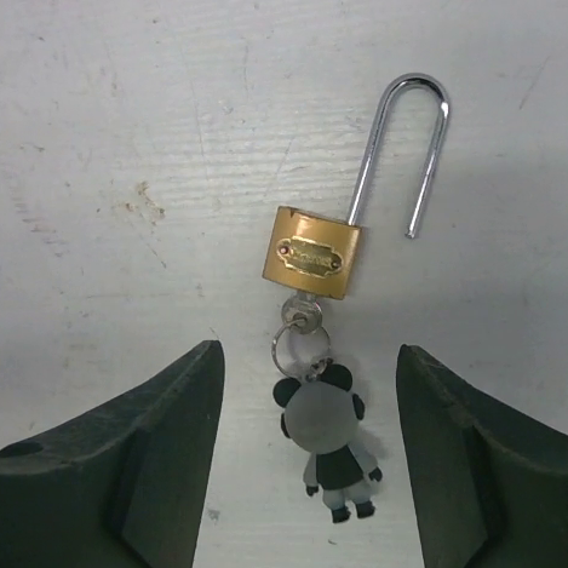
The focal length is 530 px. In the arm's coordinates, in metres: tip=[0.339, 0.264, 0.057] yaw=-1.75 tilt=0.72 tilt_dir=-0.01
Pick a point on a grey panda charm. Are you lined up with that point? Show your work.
Grey panda charm: pixel (325, 411)
Where the gripper would land if it went straight down: (329, 319)
Gap right in the image ≈ 0.000 m
Gap up in the image ≈ -0.029 m
Image right, in the arm's axes = (cos(yaw), sin(yaw)) = (cos(-1.75), sin(-1.75)) = (-0.178, -0.984)
Image up, in the arm's axes = (-sin(yaw), cos(yaw)) = (0.984, -0.178)
Move = gap right × image right + gap up × image up = 0.000 × (-0.178, -0.984) + (-0.029) × (0.984, -0.178) = (-0.029, 0.005) m
New position = tip + move = (0.339, 0.264) + (-0.029, 0.005) = (0.310, 0.269) m
Length of the move = √((-0.029)² + 0.005²) = 0.029 m
Lined up (within 0.02 m)? 0.029 ≥ 0.02, so no
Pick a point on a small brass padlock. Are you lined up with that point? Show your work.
Small brass padlock: pixel (314, 241)
Where the gripper would land if it went straight down: (329, 319)
Gap right in the image ≈ -0.004 m
Gap up in the image ≈ 0.030 m
Image right, in the arm's axes = (cos(yaw), sin(yaw)) = (cos(-1.75), sin(-1.75)) = (-0.178, -0.984)
Image up, in the arm's axes = (-sin(yaw), cos(yaw)) = (0.984, -0.178)
Move = gap right × image right + gap up × image up = -0.004 × (-0.178, -0.984) + 0.030 × (0.984, -0.178) = (0.030, -0.001) m
New position = tip + move = (0.339, 0.264) + (0.030, -0.001) = (0.369, 0.263) m
Length of the move = √(0.030² + (-0.001)²) = 0.030 m
Lined up (within 0.02 m)? 0.030 ≥ 0.02, so no
